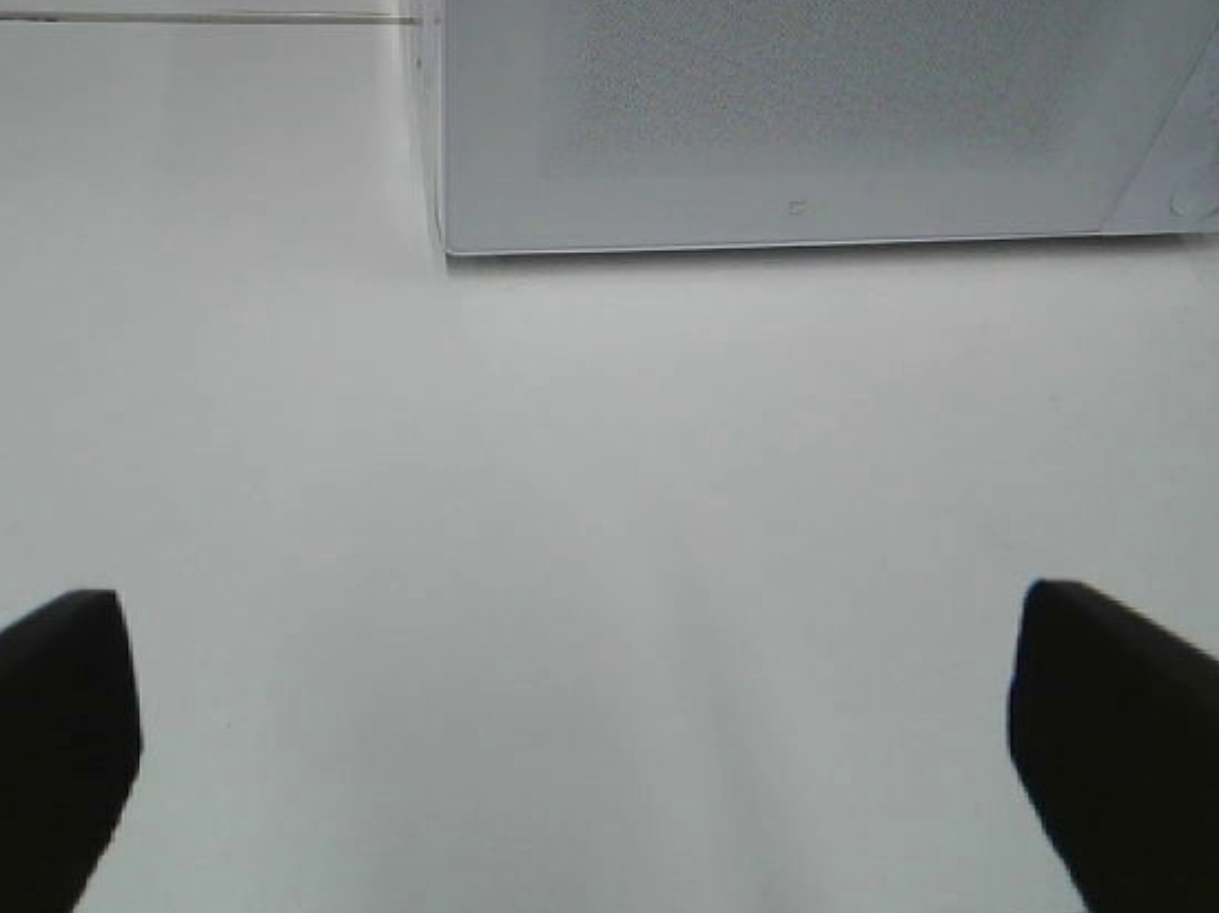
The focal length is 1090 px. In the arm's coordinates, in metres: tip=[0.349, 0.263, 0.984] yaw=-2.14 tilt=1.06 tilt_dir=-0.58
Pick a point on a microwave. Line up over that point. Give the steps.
Microwave: pixel (852, 78)
Spot straight below the gripper: below the picture
Error right in the picture ≈ 0.126 m
Error up in the picture ≈ 0.355 m
Picture right, in the arm's axes = (cos(yaw), sin(yaw)) = (cos(-2.14), sin(-2.14)) = (-0.539, -0.842)
Picture up, in the arm's axes = (-sin(yaw), cos(yaw)) = (0.842, -0.539)
Move = error right · picture right + error up · picture up = 0.126 · (-0.539, -0.842) + 0.355 · (0.842, -0.539) = (0.231, -0.297) m
Target = tip + move = (0.349, 0.263) + (0.231, -0.297) = (0.580, -0.034) m
Distance to move = √(0.231² + (-0.297)²) = 0.376 m
Lined up already (within 0.02 m)? 0.376 ≥ 0.02, so no
